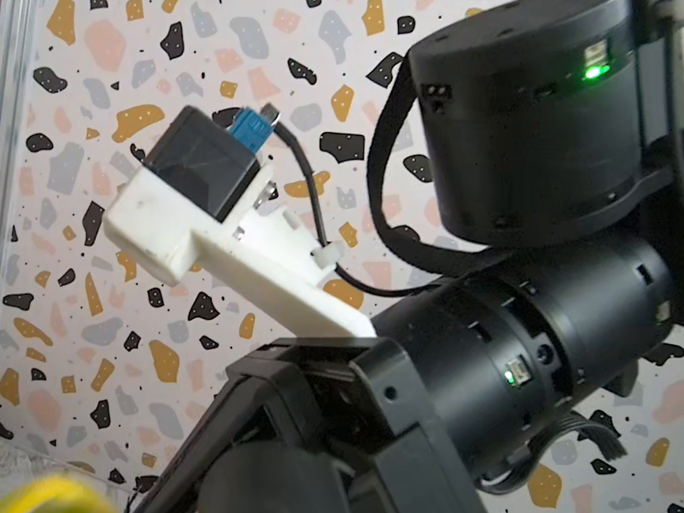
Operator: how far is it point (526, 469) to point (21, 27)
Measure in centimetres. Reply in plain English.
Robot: Close to 71 cm.
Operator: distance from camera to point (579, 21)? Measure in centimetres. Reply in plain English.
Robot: Looks like 16 cm.
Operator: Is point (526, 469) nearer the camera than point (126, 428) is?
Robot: Yes
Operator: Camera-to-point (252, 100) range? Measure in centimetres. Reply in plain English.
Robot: I'd estimate 67 cm.
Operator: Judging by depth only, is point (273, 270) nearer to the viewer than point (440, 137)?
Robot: Yes
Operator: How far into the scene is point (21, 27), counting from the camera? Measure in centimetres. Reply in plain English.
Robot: It's roughly 60 cm from the lens.
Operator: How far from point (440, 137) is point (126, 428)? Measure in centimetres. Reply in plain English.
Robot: Best guess: 69 cm.
